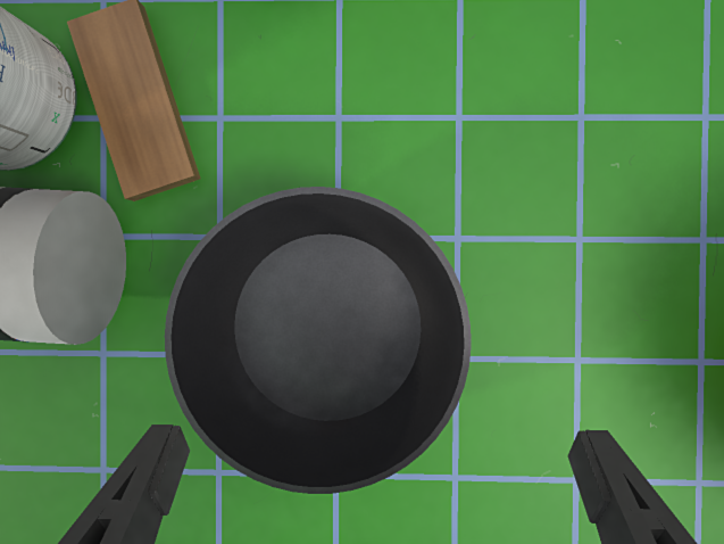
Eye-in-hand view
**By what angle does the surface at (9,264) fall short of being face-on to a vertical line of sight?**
3°

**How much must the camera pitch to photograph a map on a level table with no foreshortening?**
2°

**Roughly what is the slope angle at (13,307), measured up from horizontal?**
27°

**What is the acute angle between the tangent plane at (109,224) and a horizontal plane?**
90°

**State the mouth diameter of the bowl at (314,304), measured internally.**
3.4 inches

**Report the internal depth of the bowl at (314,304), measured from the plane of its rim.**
1.2 inches

